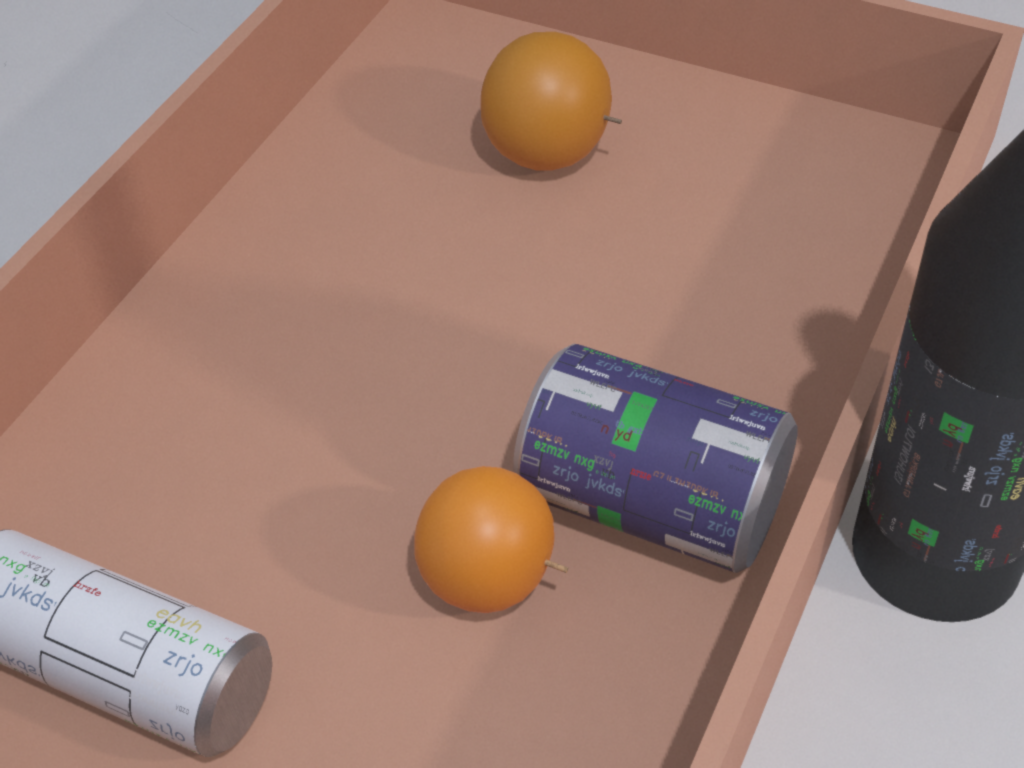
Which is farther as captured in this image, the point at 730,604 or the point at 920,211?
the point at 920,211

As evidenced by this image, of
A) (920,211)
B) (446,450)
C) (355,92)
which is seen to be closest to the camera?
(446,450)

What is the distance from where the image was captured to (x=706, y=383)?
74.0 cm

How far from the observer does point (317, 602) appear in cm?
66.1

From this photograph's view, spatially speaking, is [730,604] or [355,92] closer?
[730,604]

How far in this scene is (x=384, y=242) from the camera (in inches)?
32.05

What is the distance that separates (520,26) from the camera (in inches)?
37.12

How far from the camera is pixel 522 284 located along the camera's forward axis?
2.590ft

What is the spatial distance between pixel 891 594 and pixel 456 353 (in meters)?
0.248

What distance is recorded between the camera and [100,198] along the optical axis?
744 millimetres

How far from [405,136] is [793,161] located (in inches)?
8.94

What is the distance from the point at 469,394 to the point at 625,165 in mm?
193

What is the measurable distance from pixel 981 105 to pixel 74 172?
1.672 ft

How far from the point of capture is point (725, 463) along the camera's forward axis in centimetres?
61.8

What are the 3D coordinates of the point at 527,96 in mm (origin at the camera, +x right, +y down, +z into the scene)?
(8, -155, 794)

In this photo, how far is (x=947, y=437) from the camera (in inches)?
22.24

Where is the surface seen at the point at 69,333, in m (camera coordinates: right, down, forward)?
(-0.226, -0.026, 0.756)

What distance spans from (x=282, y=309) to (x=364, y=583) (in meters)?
0.182

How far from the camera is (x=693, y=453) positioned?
0.622 m

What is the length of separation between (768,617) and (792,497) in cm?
13.5

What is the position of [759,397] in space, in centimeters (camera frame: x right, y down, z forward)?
(12.3, 0.7, 73.3)

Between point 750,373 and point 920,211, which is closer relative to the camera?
point 750,373

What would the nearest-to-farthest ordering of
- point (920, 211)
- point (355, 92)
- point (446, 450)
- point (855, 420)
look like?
point (855, 420) < point (446, 450) < point (920, 211) < point (355, 92)
